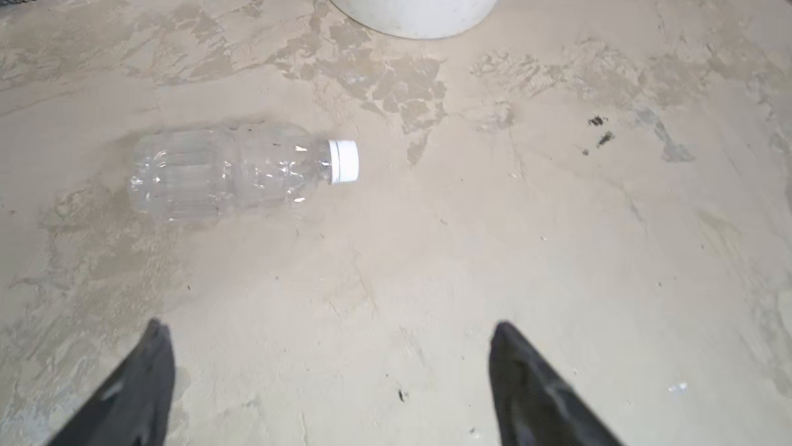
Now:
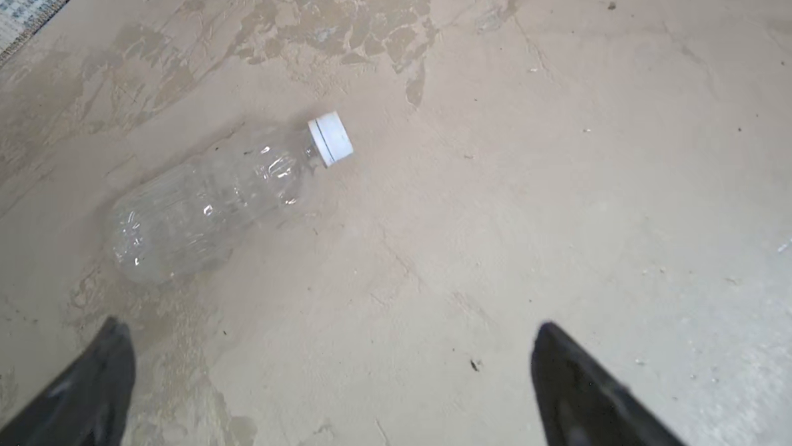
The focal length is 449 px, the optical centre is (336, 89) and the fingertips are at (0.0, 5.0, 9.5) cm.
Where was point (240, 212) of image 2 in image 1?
[251, 190]
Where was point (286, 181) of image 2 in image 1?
[299, 181]
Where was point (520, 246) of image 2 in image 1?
[467, 309]
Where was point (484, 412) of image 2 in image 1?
[398, 440]
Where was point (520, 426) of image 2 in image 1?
out of view
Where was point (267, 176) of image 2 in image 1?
[285, 170]
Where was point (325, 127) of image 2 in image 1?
[342, 150]
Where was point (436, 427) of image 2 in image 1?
[353, 438]
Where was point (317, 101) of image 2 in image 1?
[332, 129]
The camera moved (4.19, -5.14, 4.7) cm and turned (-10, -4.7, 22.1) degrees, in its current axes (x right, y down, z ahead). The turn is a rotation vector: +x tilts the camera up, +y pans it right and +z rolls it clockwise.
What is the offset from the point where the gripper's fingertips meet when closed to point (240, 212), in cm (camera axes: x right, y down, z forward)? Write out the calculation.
Match in image 1: (251, 190)
Lens distortion: small
With the camera's turn undone = (251, 190) rotated by (10, 4.7, -22.1) degrees = (317, 128)
Disparity in y = 128 - 212 = -84 px
Pixels from centre = 128 - 89 = 39 px
Depth = (focal length * move down - pixels from centre * move ahead) / disparity = (449 * (-5.14) - 39 * 4.7) / (-84) = (-2307.86 - 183.3) / (-84) = -2491.16 / (-84) = 29.7 cm
Right of the camera: about -6.3 cm
Down from the camera: about 7.6 cm
From the fingertips = (right, down, depth) - fingertips = (-6.3, 7.6, 29.7) - (0.0, 5.0, 9.5) = (-6.3, 2.6, 20.2) cm
Would the fingertips close on that exact spot? no
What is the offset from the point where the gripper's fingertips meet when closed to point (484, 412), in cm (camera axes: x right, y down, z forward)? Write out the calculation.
Match in image 1: (398, 440)
Lens distortion: small
With the camera's turn undone = (398, 440) rotated by (10, 4.7, -22.1) degrees = (531, 286)
Disparity in y = 286 - 412 = -126 px
Pixels from centre = 286 - 89 = 197 px
Depth = (focal length * move down - pixels from centre * move ahead) / disparity = (449 * (-5.14) - 197 * 4.7) / (-126) = (-2307.86 - 925.9) / (-126) = -3233.76 / (-126) = 25.7 cm
Right of the camera: about 8.5 cm
Down from the camera: about 17.4 cm
From the fingertips = (right, down, depth) - fingertips = (8.5, 17.4, 25.7) - (0.0, 5.0, 9.5) = (8.5, 12.4, 16.2) cm
Would the fingertips close on that exact spot? no
